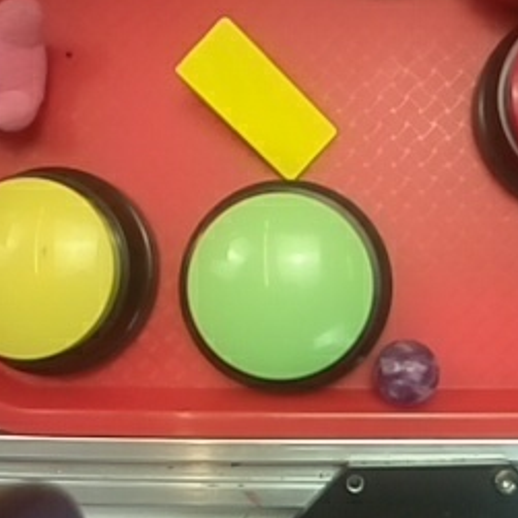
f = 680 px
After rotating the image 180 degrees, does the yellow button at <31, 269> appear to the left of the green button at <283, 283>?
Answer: no
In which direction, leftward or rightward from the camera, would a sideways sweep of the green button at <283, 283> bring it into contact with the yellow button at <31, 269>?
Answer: leftward
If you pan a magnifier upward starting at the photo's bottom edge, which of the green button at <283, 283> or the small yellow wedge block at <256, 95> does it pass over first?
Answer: the green button
